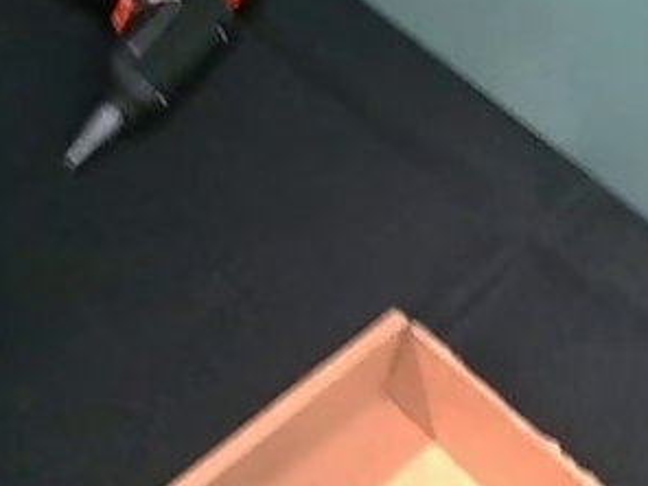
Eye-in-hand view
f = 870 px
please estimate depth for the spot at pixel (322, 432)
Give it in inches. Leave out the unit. 10.1
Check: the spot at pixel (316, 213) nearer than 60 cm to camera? Yes.
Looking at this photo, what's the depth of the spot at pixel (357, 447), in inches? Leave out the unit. 10.3
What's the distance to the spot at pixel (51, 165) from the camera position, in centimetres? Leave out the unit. 31.6
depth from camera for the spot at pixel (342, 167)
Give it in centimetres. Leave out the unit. 33.5
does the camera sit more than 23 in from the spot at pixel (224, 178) No.
